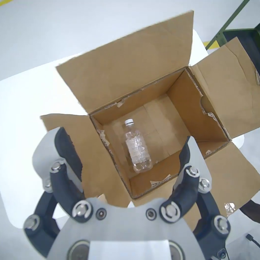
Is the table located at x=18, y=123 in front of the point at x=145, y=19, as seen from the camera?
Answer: Yes
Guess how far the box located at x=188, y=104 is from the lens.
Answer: 37.7 cm from the camera.
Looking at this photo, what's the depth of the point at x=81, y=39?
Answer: Somewhere near 115.0 cm.
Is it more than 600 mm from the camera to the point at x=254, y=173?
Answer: No
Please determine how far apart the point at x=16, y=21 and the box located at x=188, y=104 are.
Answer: approx 203.2 cm
